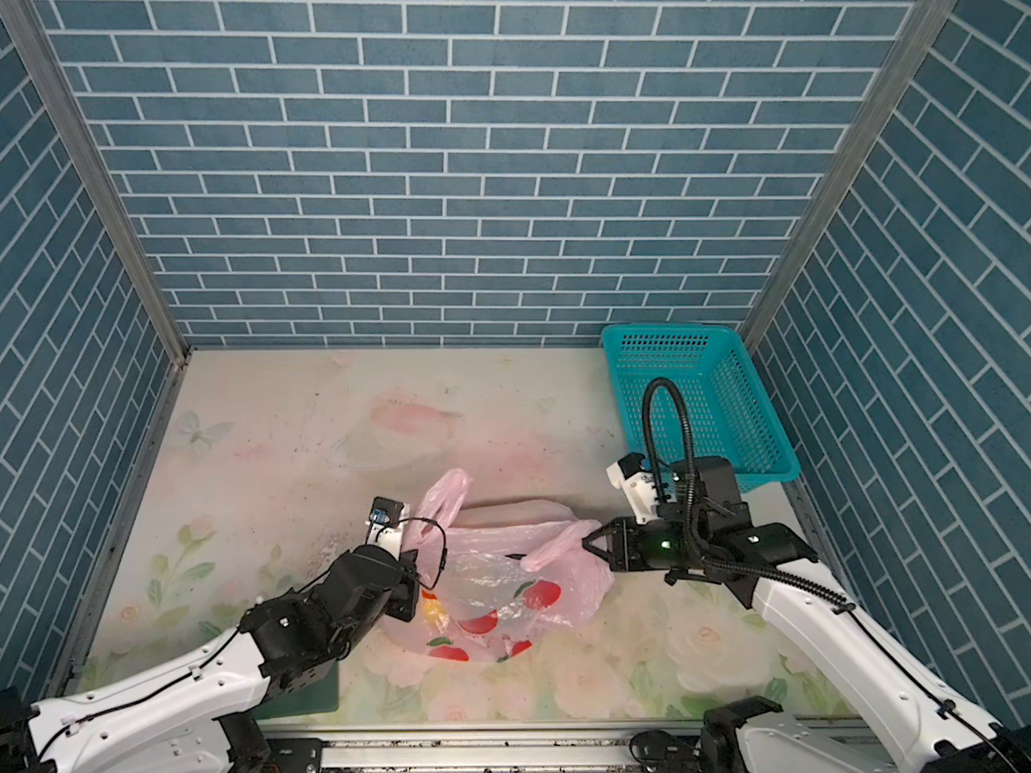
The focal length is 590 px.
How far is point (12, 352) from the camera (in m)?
0.79
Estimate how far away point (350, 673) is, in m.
0.83
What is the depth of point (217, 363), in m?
1.24
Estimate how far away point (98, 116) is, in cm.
90.6
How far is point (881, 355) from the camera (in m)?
0.90
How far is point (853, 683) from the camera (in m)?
0.48
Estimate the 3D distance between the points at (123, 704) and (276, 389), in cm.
76.1
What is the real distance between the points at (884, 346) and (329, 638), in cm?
89.3
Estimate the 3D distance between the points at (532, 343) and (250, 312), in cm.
58.9
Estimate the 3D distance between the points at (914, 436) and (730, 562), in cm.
46.5
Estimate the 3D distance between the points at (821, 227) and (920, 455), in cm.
42.7
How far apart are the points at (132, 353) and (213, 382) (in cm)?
15.5
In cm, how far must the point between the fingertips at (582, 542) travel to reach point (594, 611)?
9.0
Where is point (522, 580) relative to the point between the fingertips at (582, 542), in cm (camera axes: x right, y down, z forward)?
-8.9, 4.1, -4.0
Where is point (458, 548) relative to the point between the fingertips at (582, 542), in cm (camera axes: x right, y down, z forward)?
-17.1, 0.7, -0.7
